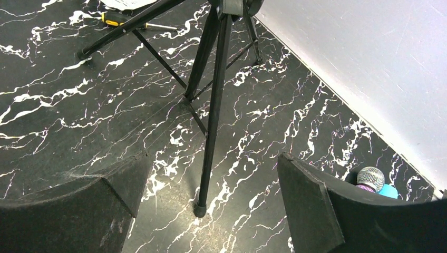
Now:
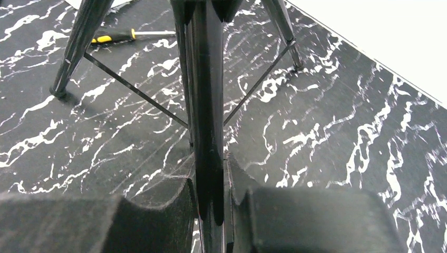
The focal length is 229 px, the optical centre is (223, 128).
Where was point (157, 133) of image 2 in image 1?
[162, 97]
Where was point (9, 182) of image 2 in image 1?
[54, 118]
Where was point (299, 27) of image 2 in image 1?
[263, 39]
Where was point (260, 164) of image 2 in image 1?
[230, 125]
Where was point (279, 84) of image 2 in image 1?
[246, 75]
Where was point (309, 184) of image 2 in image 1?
[260, 141]
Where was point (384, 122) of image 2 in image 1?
[310, 109]
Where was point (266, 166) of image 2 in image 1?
[234, 126]
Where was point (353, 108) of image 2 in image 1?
[293, 98]
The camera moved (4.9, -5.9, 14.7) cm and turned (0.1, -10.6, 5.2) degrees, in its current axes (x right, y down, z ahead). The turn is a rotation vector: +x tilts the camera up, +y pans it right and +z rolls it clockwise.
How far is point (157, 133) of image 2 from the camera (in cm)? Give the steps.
Same point in image 1: (162, 97)
Lens distortion: small
Corrected for the turn = (162, 97) rotated by (-0.1, 10.6, -5.2) degrees = (203, 102)
Parallax in x = 203 - 157 = 46 px
Pixels from centre = 203 - 223 = -20 px
Depth = (focal length × move right - pixels from centre × move ahead) / parallax = (229 × 4.9 - (-20) × 14.7) / 46 = (1122.1 - (-294)) / 46 = 1416.1 / 46 = 30.8 cm
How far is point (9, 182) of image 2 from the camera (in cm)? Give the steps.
Same point in image 1: (54, 118)
Lens distortion: small
Corrected for the turn = (54, 118) rotated by (-0.1, 10.6, -5.2) degrees = (112, 131)
Parallax in x = 112 - 9 = 103 px
Pixels from centre = 112 - 223 = -111 px
Depth = (focal length × move right - pixels from centre × move ahead) / parallax = (229 × 4.9 - (-111) × 14.7) / 103 = (1122.1 - (-1631.7)) / 103 = 2753.8 / 103 = 26.7 cm
